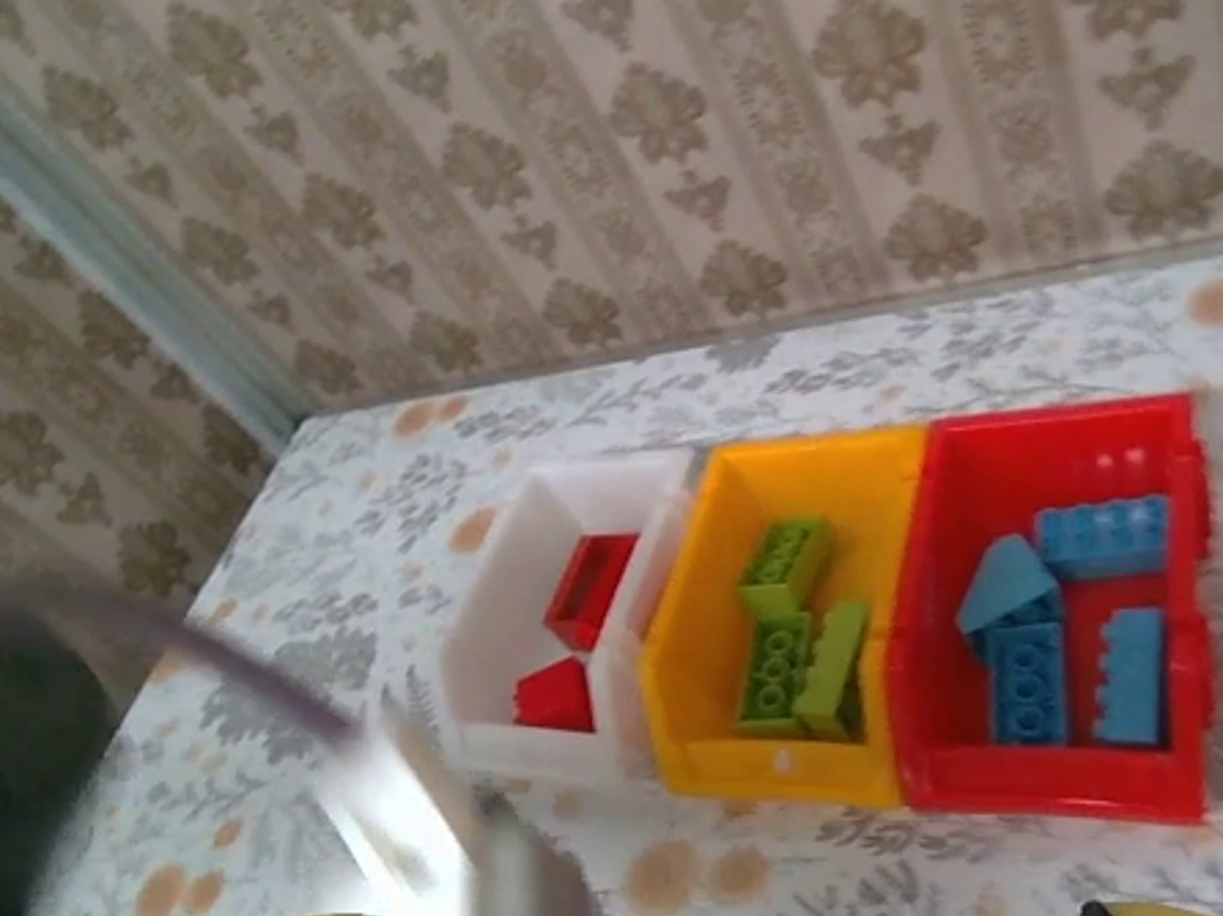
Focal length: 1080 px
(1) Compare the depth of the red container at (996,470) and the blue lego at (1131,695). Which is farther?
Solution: the red container
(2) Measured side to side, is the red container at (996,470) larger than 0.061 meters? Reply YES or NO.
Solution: YES
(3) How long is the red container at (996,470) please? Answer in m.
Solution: approximately 0.182 meters
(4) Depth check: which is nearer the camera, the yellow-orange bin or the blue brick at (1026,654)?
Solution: the blue brick
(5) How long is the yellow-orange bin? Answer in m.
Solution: approximately 0.182 meters
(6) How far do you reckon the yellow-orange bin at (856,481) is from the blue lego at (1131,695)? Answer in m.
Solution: approximately 0.180 meters
